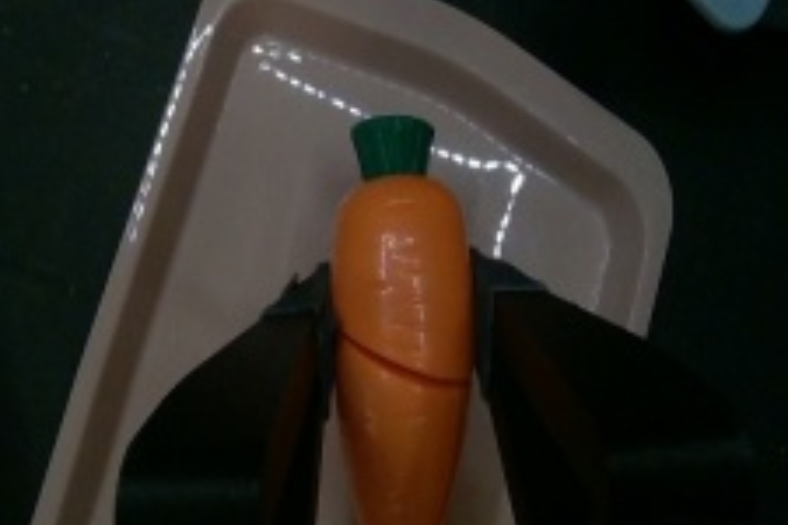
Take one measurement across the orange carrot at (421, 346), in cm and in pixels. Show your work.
Real size ≈ 3.0 cm
Endpoints: (338, 351), (471, 344)
Size in the image = √((471 − 338)² + (351 − 344)²) = 133 px
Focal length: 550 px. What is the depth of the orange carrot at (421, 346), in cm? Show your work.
Depth = focal length × real size ÷ size in the image = 550 × 3.0 ÷ 133 = 12.4 cm
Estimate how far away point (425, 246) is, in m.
0.123
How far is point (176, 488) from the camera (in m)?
0.071
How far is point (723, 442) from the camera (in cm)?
7.2
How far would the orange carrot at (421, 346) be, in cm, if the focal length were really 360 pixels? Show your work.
Depth = focal length × real size ÷ size in the image = 360 × 3.0 ÷ 133 = 8.1 cm
